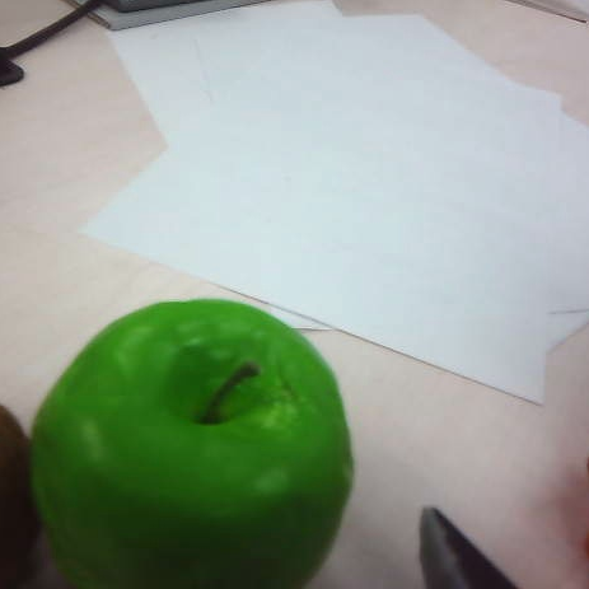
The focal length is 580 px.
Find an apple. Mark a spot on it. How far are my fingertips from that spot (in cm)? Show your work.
Where the fingertips would meet: at (195, 516), depth ≈ 9.5 cm
Apple: at (194, 467), depth ≈ 11.8 cm
Ahead = object depth - fingertip depth = 11.8 - 9.5 = 2.3 cm
Right of the fingertips ≈ -0.2 cm
Down from the fingertips ≈ -0.1 cm
Straight-line distance = √(ahead² + right² + down²) = √(2.3² + (-0.2)² + (-0.1)²) = 2.3 cm
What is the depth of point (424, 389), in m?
0.224
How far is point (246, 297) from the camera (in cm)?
25.0
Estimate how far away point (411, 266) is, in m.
0.276
